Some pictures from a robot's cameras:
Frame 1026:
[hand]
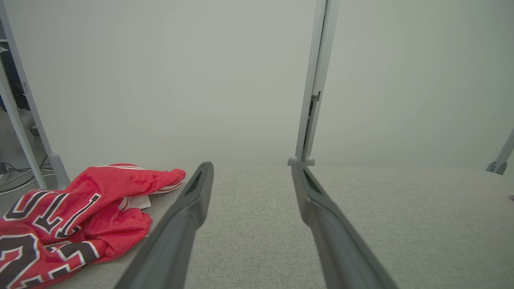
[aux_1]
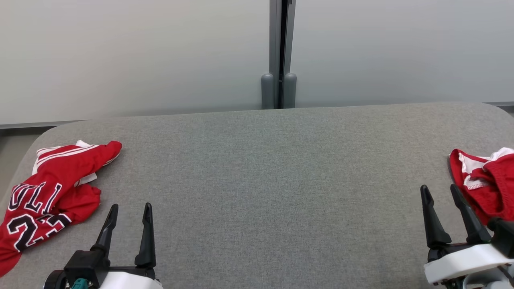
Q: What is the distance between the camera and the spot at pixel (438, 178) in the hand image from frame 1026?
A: 17.9 inches
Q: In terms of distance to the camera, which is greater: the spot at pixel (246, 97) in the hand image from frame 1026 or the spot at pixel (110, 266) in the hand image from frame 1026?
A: The spot at pixel (246, 97) in the hand image from frame 1026
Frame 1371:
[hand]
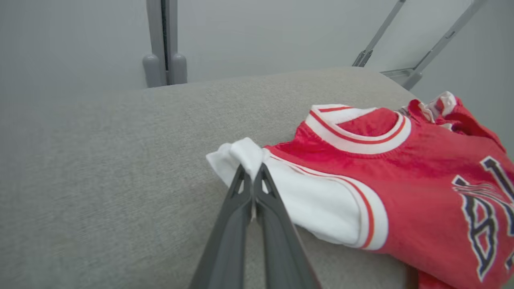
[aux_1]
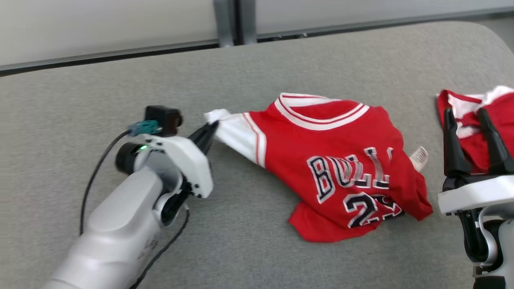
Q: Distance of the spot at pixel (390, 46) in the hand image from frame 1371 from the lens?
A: 39.8 inches
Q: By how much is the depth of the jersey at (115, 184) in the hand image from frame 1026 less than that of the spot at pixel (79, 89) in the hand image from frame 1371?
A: 8.4 inches
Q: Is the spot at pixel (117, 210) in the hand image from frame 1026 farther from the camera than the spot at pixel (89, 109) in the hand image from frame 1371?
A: Yes
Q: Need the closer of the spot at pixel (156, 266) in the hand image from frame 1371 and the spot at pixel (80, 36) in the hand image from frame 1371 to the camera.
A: The spot at pixel (156, 266) in the hand image from frame 1371
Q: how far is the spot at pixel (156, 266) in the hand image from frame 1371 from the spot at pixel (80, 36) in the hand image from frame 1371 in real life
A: 19.6 inches
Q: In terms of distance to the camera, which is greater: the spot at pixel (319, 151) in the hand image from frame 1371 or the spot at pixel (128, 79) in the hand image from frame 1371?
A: The spot at pixel (128, 79) in the hand image from frame 1371
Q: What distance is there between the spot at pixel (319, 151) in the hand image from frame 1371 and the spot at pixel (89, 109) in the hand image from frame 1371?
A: 9.6 inches
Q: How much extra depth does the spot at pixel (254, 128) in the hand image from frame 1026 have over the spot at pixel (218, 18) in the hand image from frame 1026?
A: 5.9 inches
